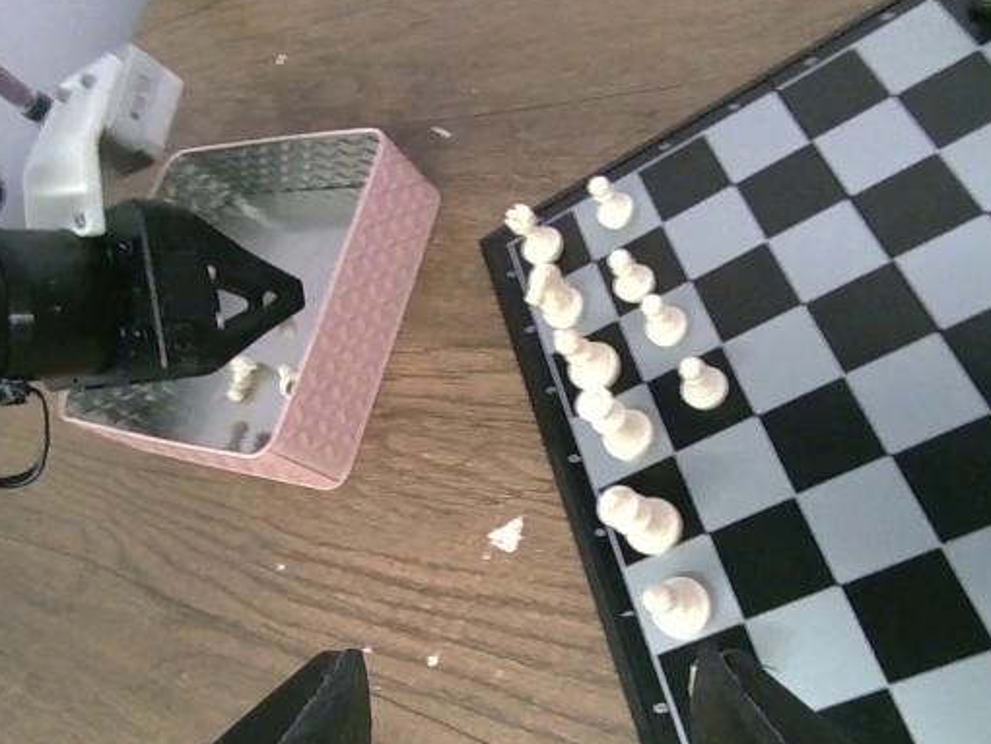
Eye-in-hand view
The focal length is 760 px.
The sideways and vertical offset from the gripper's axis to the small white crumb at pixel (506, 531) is 1 centimetre left and 10 centimetres down.
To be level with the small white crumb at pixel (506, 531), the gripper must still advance 19 centimetres.
